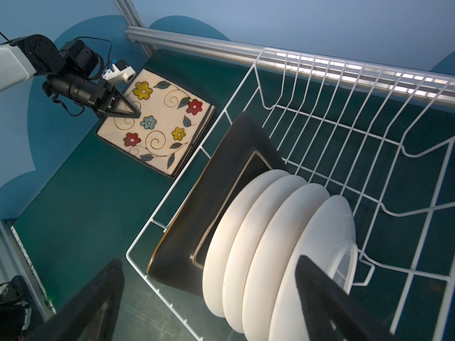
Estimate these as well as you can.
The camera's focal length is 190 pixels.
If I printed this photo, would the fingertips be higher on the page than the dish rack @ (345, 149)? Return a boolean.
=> false
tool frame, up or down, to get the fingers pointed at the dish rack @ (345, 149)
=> down
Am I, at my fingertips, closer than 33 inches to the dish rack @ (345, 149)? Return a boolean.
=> true
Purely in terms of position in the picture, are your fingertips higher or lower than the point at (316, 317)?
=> higher
